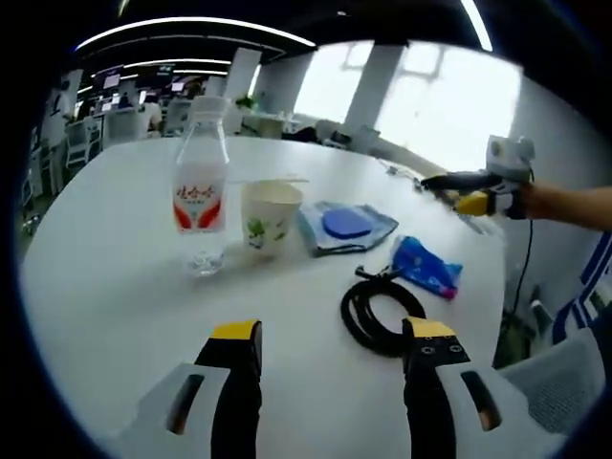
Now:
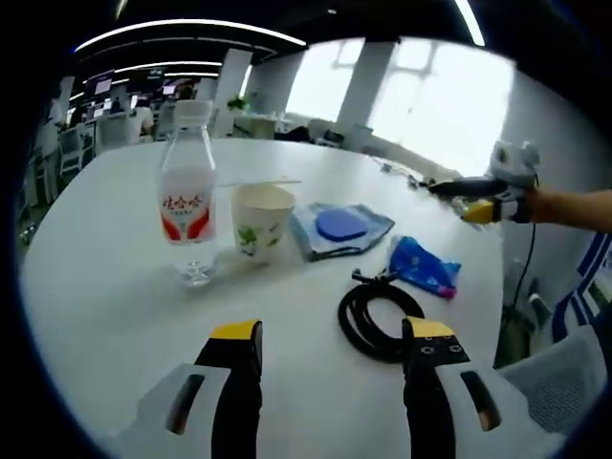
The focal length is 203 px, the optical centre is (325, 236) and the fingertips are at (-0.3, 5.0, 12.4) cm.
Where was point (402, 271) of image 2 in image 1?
[404, 270]
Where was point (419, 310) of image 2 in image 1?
[420, 308]
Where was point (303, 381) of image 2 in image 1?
[305, 373]
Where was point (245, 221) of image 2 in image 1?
[254, 214]
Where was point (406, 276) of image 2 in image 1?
[409, 275]
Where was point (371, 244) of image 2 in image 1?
[375, 243]
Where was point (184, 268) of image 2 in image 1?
[192, 258]
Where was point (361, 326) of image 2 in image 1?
[364, 321]
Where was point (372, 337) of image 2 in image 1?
[374, 331]
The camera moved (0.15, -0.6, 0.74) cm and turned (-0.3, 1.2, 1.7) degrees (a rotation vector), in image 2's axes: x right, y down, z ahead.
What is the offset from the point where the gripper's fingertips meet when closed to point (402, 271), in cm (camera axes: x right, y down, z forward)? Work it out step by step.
In image 1: (404, 270)
Lens distortion: small
With the camera's turn undone = (404, 270) rotated by (0.3, -1.2, -1.7) degrees = (400, 266)
Disparity in y = 266 - 271 = -5 px, too small to triangulate
Depth ≈ 29.8 cm
Right of the camera ≈ 12.0 cm
Down from the camera ≈ 5.5 cm
Offset = (right, down, depth) - fingertips = (12.0, 5.5, 29.8) - (-0.3, 5.0, 12.4) = (12.3, 0.5, 17.4) cm
If I closed now, would that point be between the fingertips? no
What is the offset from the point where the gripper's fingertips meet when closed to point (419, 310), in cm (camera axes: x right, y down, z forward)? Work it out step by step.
In image 1: (420, 308)
Lens distortion: too large to triangulate
Depth ≈ 22.4 cm
Right of the camera ≈ 11.8 cm
Down from the camera ≈ 9.3 cm
Offset = (right, down, depth) - fingertips = (11.8, 9.3, 22.4) - (-0.3, 5.0, 12.4) = (12.1, 4.3, 10.0) cm
If I closed now, would that point be between the fingertips? no
